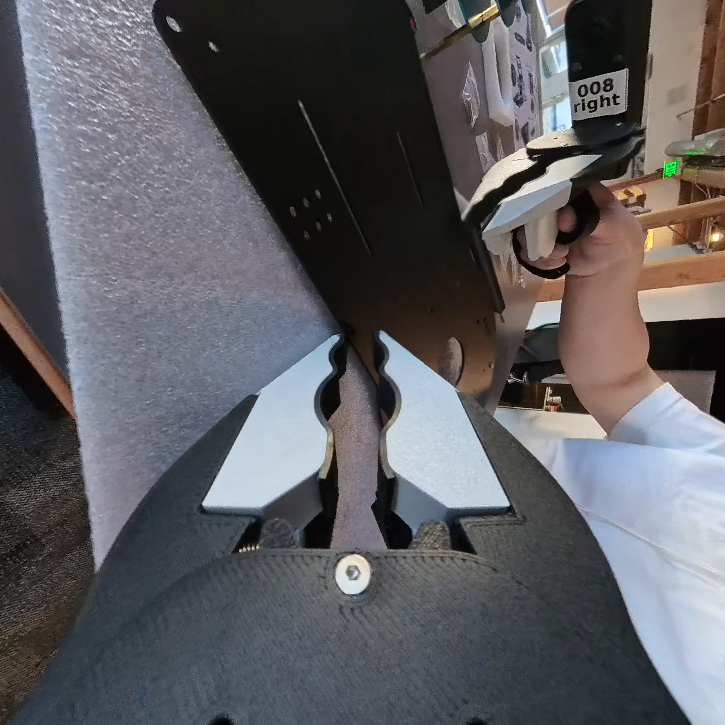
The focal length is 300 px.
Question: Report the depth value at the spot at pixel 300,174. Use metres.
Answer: 0.119

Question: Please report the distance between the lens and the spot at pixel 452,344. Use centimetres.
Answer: 23.5

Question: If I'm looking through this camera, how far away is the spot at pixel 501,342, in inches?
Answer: 17.9

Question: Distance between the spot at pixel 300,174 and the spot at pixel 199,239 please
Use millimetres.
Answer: 49

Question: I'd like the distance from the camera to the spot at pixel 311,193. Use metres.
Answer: 0.123

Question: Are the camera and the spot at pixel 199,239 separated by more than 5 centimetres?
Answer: yes

